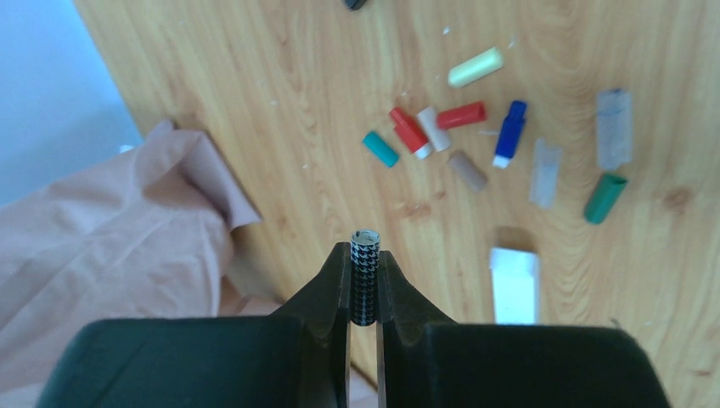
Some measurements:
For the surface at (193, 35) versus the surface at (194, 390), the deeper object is the surface at (193, 35).
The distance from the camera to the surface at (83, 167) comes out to 493 mm.
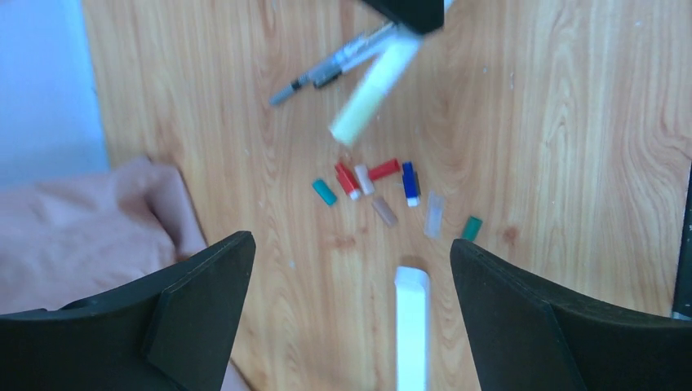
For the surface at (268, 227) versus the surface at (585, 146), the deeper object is the surface at (268, 227).
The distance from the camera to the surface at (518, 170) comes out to 296 mm.
